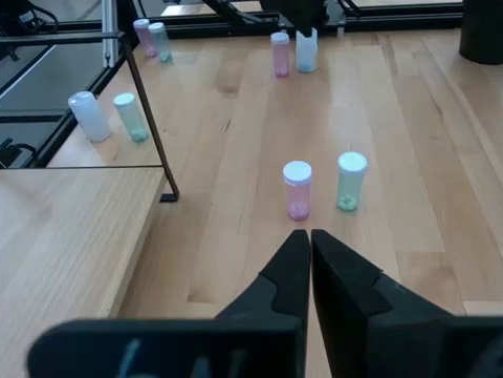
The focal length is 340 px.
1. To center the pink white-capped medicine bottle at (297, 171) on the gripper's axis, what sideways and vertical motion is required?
Right: 0.7 centimetres and down: 3.9 centimetres.
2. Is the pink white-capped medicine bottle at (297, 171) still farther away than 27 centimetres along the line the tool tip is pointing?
Nope.
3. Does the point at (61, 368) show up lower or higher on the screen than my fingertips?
Lower.
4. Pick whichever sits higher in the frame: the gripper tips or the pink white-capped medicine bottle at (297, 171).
The pink white-capped medicine bottle at (297, 171).
